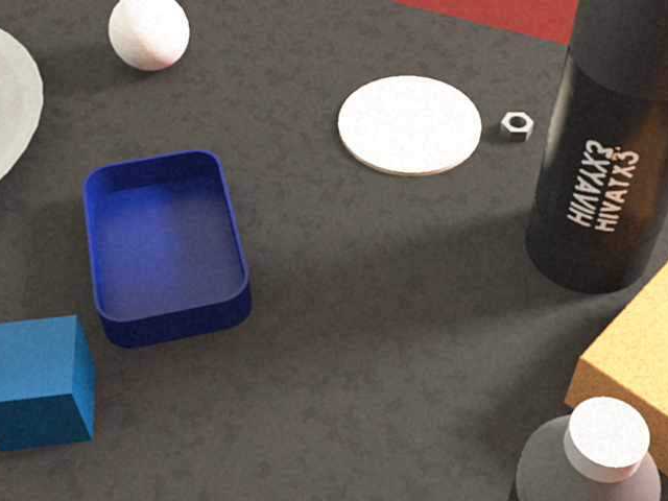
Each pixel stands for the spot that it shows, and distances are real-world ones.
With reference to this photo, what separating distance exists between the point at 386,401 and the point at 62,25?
1.374 ft

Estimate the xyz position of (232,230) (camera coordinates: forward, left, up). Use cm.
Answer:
(57.2, 6.4, 1.3)

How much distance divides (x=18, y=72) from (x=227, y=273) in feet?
0.771

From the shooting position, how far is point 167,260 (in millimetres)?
561

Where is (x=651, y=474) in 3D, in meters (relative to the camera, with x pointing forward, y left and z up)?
(0.369, -0.129, -0.091)

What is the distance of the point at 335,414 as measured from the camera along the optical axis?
19.44 inches

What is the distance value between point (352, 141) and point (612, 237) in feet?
0.652

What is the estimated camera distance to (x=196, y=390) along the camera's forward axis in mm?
504

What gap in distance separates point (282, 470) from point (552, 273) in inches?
7.89

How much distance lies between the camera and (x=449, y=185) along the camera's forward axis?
604mm

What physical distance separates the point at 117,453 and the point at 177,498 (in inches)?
1.68

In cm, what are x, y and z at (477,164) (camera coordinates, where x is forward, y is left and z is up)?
(61.7, -9.7, 5.8)

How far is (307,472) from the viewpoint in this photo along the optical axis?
0.472 meters

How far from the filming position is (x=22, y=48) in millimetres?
664

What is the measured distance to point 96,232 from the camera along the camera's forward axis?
22.70 inches

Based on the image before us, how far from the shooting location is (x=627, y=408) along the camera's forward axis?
1.167 feet

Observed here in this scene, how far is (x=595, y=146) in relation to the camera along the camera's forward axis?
0.463m

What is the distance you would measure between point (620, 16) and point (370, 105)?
0.861 feet
